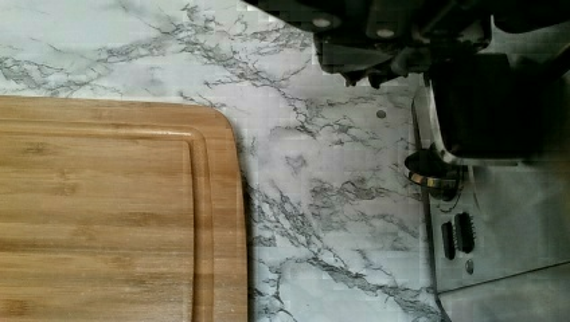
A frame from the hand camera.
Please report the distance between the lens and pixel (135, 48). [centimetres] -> 27.6 cm
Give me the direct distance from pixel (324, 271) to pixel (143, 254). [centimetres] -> 9.4 cm
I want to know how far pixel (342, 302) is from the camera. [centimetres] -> 21.9 cm
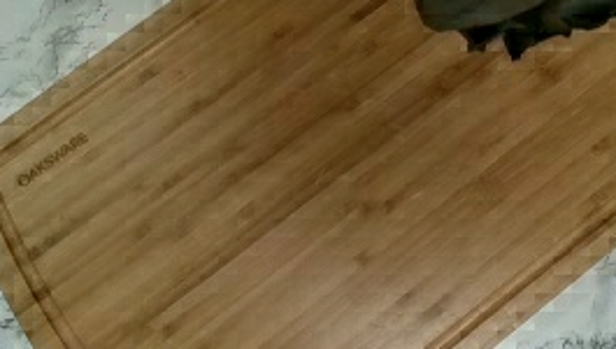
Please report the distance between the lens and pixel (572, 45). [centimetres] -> 44.0 cm
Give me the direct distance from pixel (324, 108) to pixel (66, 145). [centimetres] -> 16.4 cm
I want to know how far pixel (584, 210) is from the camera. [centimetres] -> 42.4 cm
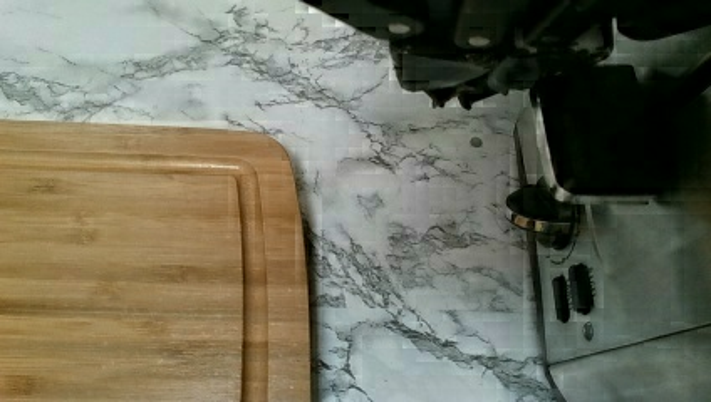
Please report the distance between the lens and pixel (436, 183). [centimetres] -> 25.4 cm
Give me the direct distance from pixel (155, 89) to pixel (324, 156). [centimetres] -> 9.6 cm
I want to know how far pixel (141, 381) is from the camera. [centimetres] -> 19.5 cm
